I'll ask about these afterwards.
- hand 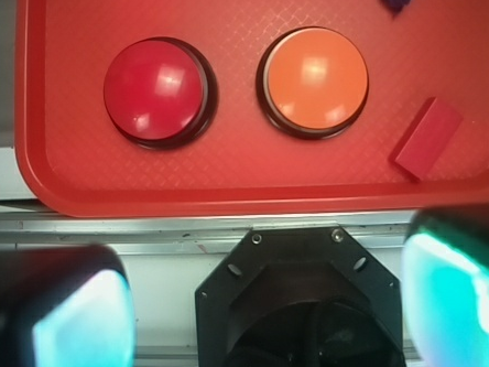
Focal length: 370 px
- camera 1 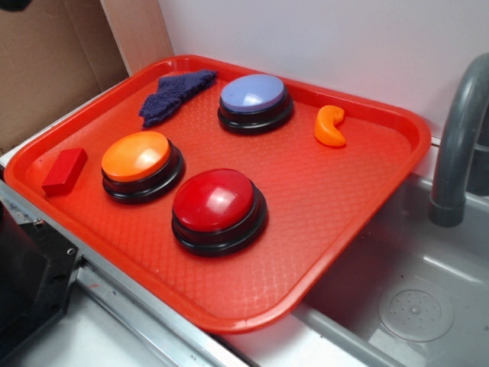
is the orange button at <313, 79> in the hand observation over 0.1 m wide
no

